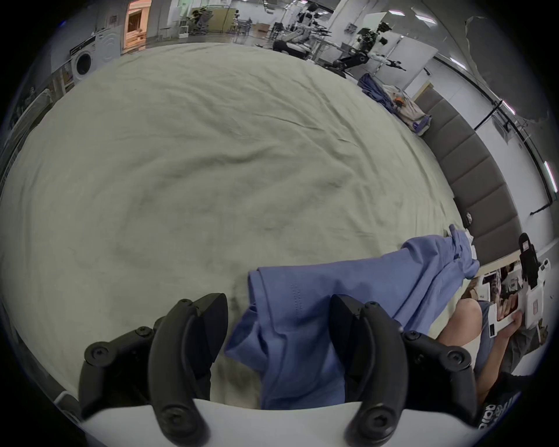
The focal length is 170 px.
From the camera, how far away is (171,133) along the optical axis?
0.468ft

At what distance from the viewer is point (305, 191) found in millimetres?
166

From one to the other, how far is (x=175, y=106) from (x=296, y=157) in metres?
0.186

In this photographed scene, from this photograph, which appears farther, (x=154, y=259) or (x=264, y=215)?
(x=264, y=215)

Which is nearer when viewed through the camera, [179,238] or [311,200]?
[179,238]

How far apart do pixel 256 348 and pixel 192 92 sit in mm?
341

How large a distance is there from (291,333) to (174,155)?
19.1 centimetres

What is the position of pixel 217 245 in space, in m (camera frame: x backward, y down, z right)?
(-0.118, 0.016, -0.046)

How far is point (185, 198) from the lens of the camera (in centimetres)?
12.2

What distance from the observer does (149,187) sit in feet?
0.373

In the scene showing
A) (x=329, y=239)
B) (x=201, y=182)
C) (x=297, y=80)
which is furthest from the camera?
(x=297, y=80)

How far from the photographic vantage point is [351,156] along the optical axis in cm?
22.9

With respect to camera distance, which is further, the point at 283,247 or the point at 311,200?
the point at 311,200

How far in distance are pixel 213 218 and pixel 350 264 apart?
0.435 ft

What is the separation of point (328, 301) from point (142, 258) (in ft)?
0.485

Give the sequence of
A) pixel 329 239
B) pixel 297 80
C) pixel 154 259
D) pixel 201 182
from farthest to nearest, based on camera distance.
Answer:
pixel 297 80
pixel 329 239
pixel 201 182
pixel 154 259

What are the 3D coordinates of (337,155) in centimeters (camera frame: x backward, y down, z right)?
(-21.5, -9.8, 8.3)

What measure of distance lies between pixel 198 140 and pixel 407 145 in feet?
2.074

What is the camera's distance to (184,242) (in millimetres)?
110

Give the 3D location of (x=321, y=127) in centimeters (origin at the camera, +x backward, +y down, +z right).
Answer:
(-23.7, -16.0, 6.8)

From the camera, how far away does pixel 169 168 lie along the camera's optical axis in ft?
0.416

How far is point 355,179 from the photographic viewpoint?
206mm

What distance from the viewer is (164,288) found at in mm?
92
